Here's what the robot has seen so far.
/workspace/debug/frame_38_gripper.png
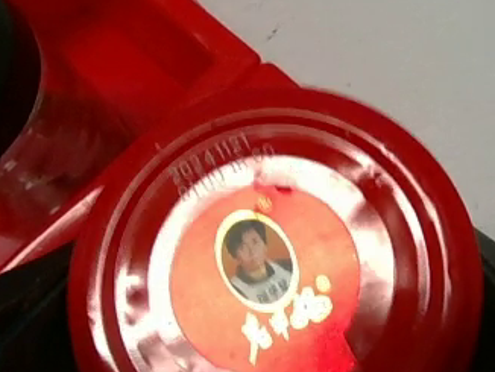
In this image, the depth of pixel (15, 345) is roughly 8.9 cm.
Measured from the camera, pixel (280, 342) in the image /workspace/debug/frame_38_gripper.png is 8.5 cm away.
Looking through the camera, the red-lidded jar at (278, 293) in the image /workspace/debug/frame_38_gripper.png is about 8.6 cm away.
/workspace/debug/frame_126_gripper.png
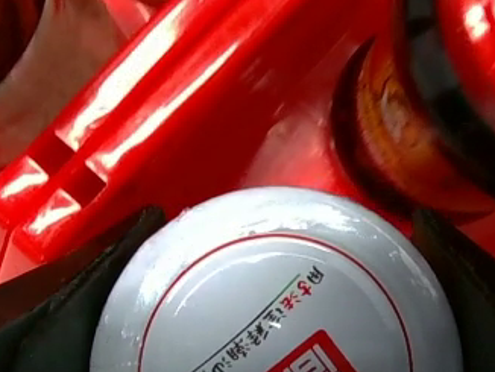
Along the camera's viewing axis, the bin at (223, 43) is 12.6 cm out.
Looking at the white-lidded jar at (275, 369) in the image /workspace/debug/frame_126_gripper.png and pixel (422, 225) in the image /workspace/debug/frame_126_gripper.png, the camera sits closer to the white-lidded jar at (275, 369) in the image /workspace/debug/frame_126_gripper.png.
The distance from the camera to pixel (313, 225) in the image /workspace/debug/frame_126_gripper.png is 9.6 cm.
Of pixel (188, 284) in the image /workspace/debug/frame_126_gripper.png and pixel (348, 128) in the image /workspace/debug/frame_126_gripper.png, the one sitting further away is pixel (348, 128) in the image /workspace/debug/frame_126_gripper.png.
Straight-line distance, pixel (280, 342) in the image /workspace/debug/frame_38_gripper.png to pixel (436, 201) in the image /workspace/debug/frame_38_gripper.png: 3.1 cm.
